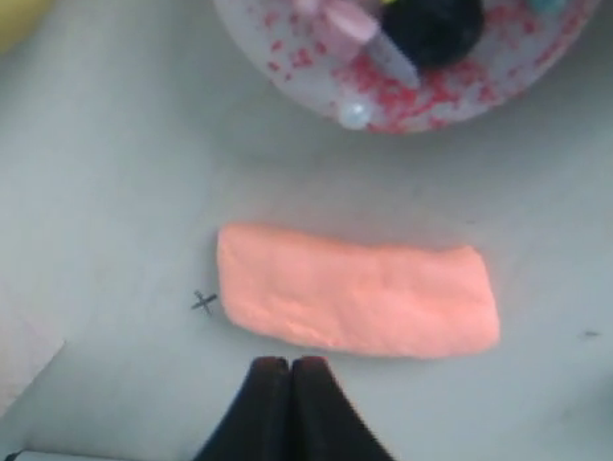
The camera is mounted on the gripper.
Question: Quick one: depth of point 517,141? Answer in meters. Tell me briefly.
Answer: About 0.154 metres.

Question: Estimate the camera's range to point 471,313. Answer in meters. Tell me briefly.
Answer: 0.166 metres, roughly.

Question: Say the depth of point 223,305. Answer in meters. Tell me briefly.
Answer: 0.185 metres from the camera.

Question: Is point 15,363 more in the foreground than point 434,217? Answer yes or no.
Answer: no

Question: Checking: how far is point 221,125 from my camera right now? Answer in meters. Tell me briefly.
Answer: Maybe 0.171 metres.

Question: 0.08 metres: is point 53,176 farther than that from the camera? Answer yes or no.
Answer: yes

